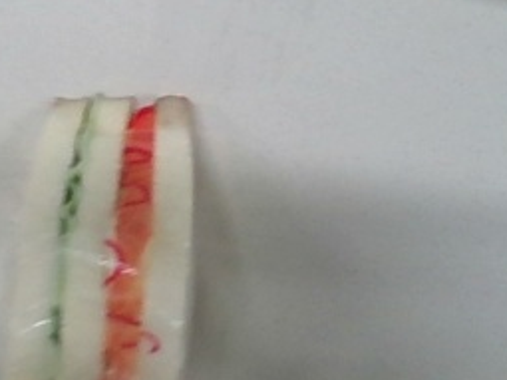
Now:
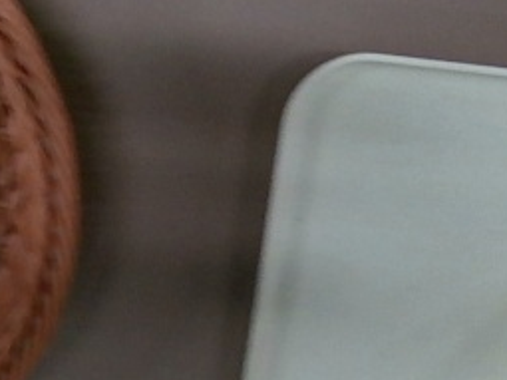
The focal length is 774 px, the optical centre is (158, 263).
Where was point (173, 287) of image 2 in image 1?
out of view
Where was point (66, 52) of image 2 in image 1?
out of view
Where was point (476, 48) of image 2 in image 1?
out of view
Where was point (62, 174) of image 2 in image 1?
out of view
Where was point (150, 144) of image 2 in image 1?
out of view
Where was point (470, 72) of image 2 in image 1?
out of view
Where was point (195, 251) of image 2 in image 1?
out of view
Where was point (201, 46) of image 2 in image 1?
out of view
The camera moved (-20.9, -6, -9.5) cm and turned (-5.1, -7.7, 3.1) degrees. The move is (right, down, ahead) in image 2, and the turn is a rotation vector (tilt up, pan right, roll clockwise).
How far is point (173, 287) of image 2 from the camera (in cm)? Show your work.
Match in image 1: out of view, so can't triangulate
Depth by eye ~ 38.7 cm
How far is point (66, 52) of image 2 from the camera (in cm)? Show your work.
Match in image 1: out of view, so can't triangulate
Depth by eye ~ 34.5 cm
